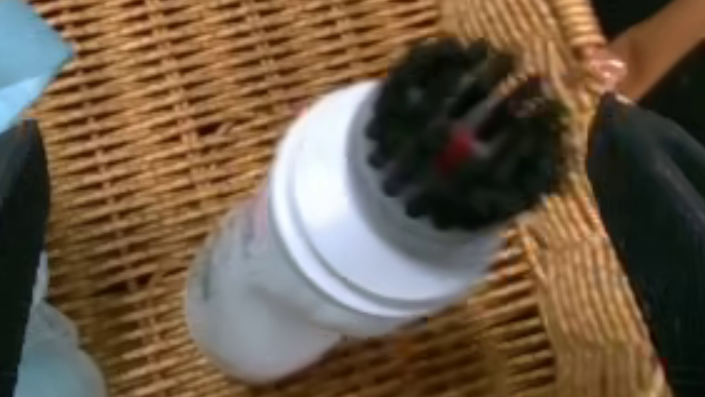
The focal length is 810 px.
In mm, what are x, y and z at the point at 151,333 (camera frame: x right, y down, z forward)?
(-59, 39, 230)

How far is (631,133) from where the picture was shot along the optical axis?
113mm

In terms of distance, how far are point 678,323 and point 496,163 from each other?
0.095ft

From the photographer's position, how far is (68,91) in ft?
0.78

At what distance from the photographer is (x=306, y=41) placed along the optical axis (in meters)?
0.26

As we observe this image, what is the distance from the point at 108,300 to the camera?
0.752 ft

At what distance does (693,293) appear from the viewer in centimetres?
10.0

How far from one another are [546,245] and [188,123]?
114 mm

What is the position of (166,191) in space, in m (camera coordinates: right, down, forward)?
(-0.057, -0.002, 0.240)

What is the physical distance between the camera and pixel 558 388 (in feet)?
0.84

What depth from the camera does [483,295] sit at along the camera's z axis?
26.2cm

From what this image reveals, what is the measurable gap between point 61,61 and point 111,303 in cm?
10.1

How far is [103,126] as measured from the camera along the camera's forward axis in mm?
238

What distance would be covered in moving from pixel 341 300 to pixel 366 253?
12mm

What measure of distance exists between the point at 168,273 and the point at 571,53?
5.04 inches

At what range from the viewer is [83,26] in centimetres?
24.4

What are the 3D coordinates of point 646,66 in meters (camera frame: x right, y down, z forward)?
(0.072, -0.033, 0.208)
